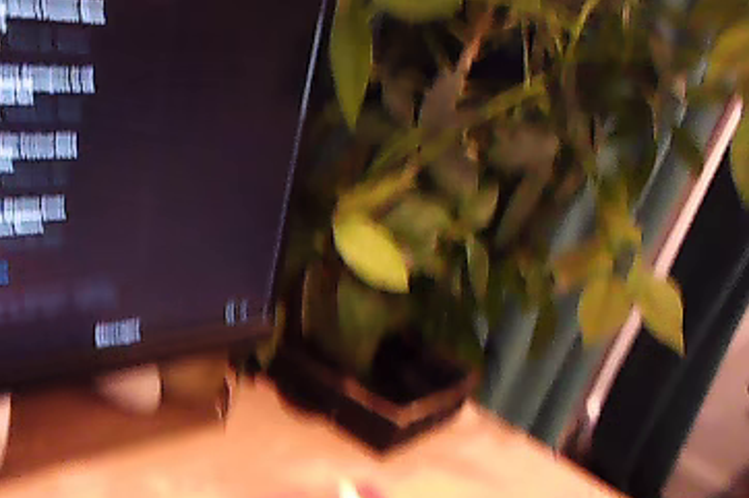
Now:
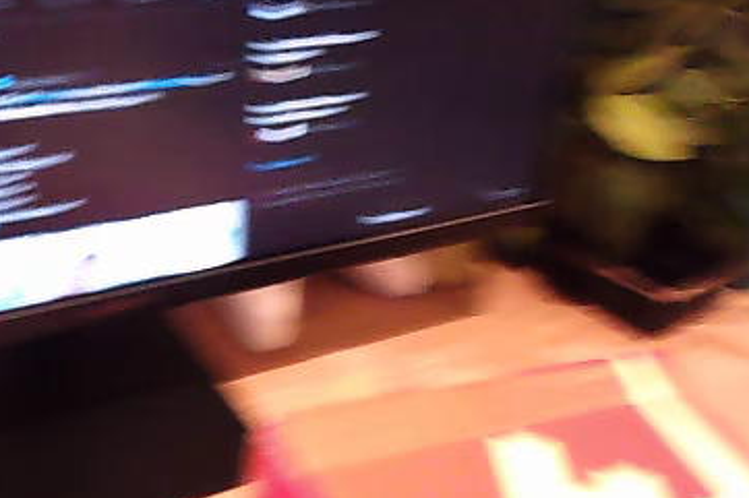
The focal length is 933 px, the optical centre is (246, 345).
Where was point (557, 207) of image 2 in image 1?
[298, 325]
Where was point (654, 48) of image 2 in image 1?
[390, 178]
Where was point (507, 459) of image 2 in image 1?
out of view
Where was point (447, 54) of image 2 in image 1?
[169, 172]
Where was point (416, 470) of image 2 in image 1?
out of view
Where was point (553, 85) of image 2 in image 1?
[281, 209]
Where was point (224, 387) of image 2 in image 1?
out of view
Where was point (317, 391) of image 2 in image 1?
out of view
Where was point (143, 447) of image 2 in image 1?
out of view
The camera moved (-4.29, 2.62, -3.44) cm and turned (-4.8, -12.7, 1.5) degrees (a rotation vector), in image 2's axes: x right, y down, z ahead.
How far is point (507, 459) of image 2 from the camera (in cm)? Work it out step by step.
Match in image 1: out of view, so can't triangulate
Depth ≈ 40.3 cm
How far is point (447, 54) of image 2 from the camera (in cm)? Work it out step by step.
Match in image 1: (169, 172)
Lens distortion: small
Without the rotation = (169, 172) rotated by (4.8, 12.7, -1.5) degrees = (372, 87)
Shift in x = 372 - 447 = -75 px
Pixels from centre = 372 - 246 = 126 px
Depth = (focal length · move right - pixels from centre · move ahead) / shift = (933 · (-4.29) - 126 · (-3.44)) / (-75) = (-4002.57 - (-433.44)) / (-75) = -3569.13 / (-75) = 47.6 cm
